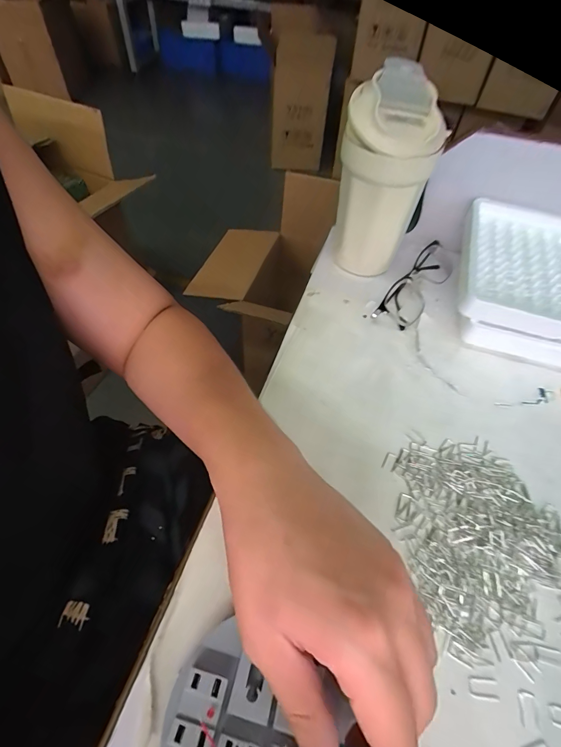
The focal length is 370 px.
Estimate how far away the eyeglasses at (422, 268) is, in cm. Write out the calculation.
Opposite edges: (442, 246), (391, 318)
True size ≈ 9.4 cm
Apparent size = √((442 - 391)² + (318 - 246)²) = 88 px
Depth = focal length × true size / apparent size = 370 × 9.4 / 88 = 39.5 cm
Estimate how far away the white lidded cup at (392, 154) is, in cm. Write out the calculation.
Opposite edges: (407, 59), (371, 277)
True size ≈ 21.5 cm
Apparent size = √((407 - 371)² + (277 - 59)²) = 221 px
Depth = focal length × true size / apparent size = 370 × 21.5 / 221 = 36.0 cm
